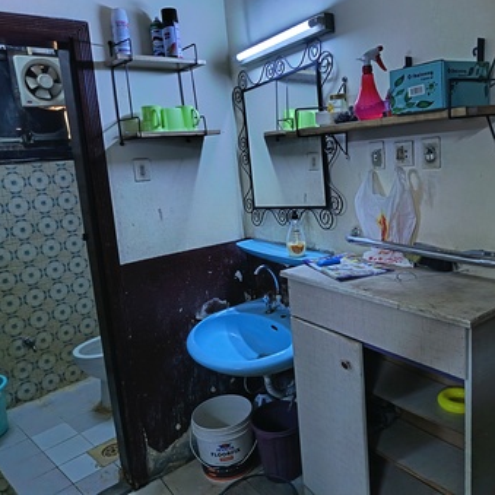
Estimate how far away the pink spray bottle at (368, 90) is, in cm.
146.5
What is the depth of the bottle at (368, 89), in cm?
146.5
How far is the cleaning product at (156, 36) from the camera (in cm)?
192.3
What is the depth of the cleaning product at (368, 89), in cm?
146.5
